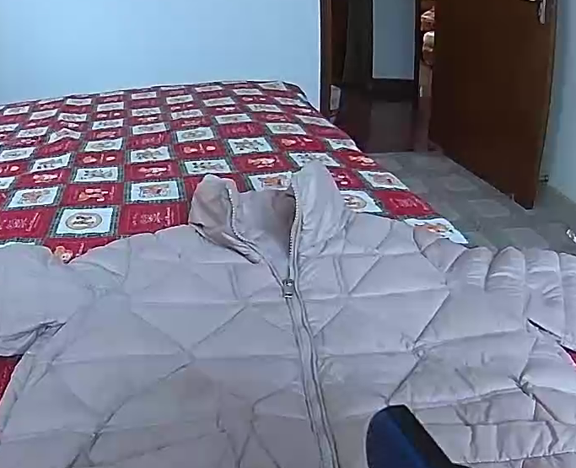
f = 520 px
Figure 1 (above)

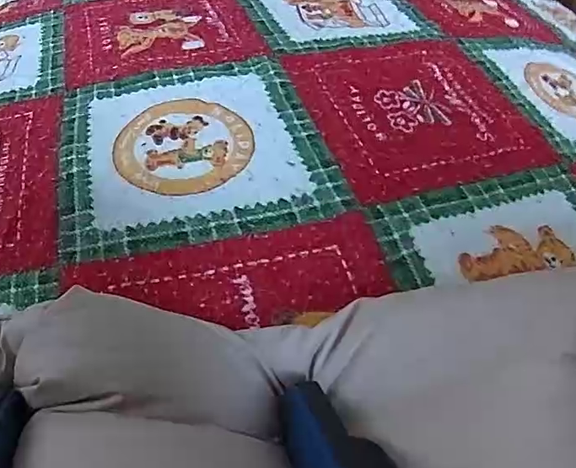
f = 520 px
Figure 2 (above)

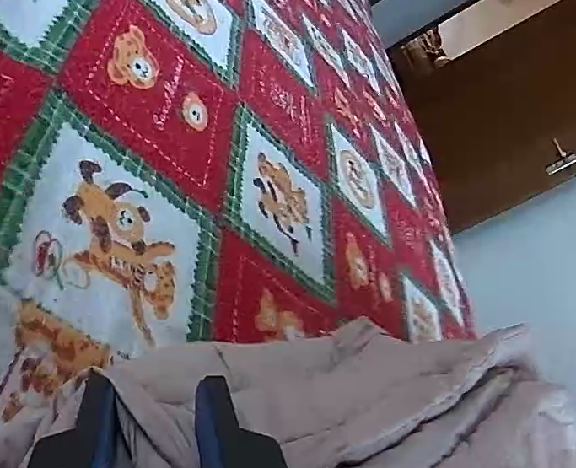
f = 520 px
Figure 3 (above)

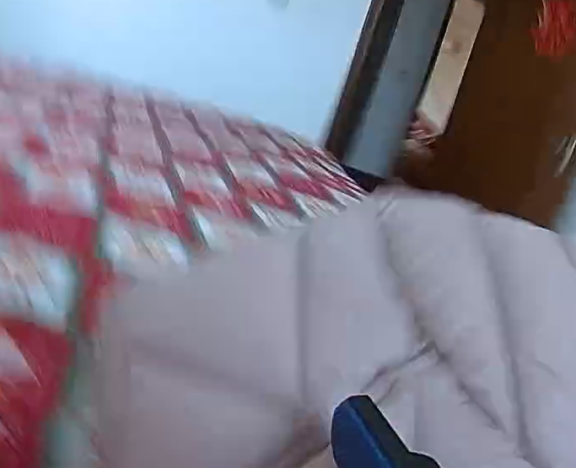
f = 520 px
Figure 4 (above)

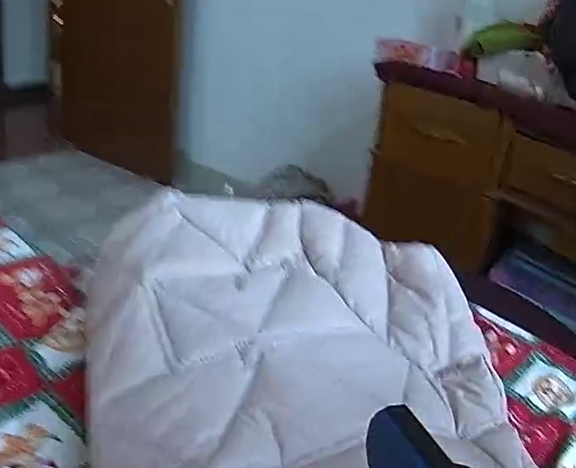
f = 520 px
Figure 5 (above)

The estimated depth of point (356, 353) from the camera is 0.30 m.
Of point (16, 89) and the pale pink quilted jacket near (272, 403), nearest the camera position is the pale pink quilted jacket near (272, 403).
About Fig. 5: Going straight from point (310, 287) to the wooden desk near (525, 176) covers 0.83 m.
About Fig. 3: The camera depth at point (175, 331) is 0.17 m.
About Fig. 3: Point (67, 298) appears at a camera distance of 0.13 m.
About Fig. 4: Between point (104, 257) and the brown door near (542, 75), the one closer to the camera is point (104, 257).
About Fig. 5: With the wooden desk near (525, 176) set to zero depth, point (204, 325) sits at -0.70 m.
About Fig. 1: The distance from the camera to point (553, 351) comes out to 0.41 m.
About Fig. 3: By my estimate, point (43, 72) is 0.16 m from the camera.
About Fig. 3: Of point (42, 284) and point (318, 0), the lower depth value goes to point (42, 284).
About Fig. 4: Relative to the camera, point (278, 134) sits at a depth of 1.21 m.
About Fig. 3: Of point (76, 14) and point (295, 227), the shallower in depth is point (76, 14).
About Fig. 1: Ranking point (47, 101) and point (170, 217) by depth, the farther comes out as point (47, 101).
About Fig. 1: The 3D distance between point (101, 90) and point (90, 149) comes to 1.38 m.
